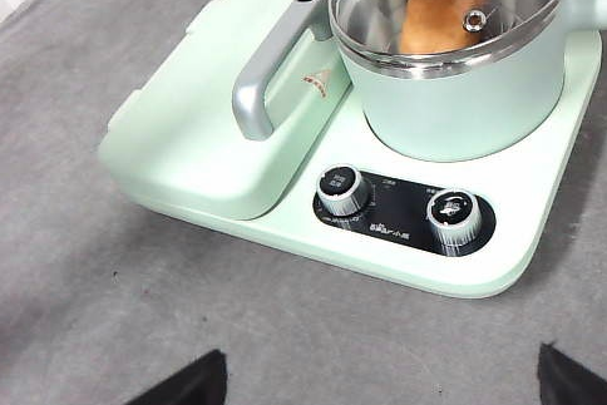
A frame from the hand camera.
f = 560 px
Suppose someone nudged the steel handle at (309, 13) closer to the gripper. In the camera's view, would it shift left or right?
Right
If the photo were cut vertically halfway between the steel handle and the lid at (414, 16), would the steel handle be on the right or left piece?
Left
